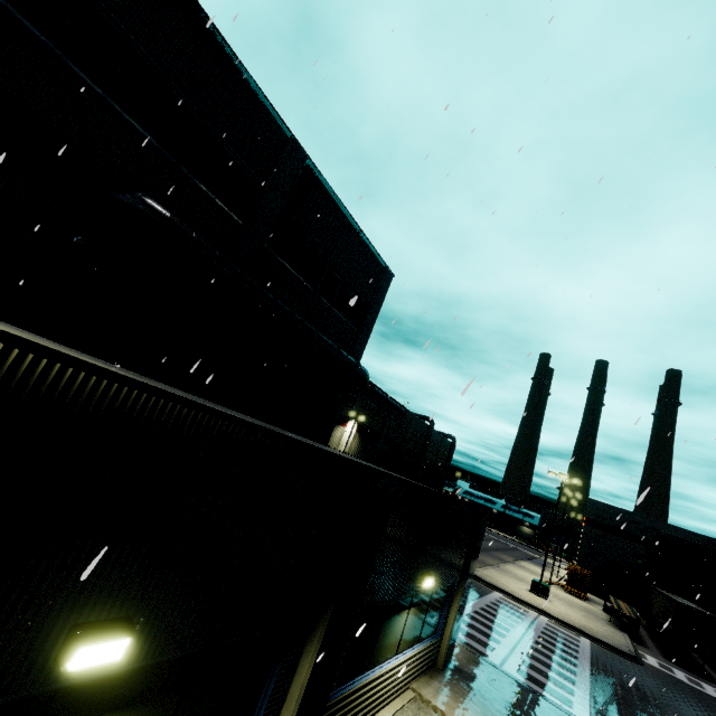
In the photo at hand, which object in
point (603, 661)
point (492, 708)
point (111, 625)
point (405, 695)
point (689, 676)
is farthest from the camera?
point (689, 676)

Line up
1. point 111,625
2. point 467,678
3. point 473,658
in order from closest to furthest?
point 111,625 < point 467,678 < point 473,658

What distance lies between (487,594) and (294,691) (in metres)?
23.7

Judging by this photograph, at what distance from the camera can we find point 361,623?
7195mm

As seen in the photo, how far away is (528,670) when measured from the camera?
14.3 m

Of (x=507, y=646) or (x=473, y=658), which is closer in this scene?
(x=473, y=658)

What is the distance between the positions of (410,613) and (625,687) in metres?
16.2

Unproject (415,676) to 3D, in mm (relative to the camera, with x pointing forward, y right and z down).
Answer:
(9859, 1587, 8766)

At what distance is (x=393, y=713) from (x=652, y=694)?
18.0 metres

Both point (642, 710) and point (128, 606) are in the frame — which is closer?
point (128, 606)

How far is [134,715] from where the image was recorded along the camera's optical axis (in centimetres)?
365

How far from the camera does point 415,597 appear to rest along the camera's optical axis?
30.6 ft

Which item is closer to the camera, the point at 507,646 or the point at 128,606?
the point at 128,606

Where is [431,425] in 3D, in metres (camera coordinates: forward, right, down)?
(64.25, 13.15, 12.15)

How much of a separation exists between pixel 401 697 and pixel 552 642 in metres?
15.2

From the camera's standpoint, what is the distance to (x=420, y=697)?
9391mm

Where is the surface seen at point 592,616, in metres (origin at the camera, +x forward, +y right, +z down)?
(29.39, 19.24, 21.26)

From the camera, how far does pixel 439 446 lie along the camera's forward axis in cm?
7281

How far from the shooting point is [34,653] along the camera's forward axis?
9.11 ft

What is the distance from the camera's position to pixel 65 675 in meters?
2.97

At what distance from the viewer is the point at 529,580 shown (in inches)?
1404

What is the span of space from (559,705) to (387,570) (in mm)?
10156

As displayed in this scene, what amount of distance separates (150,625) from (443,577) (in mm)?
9187
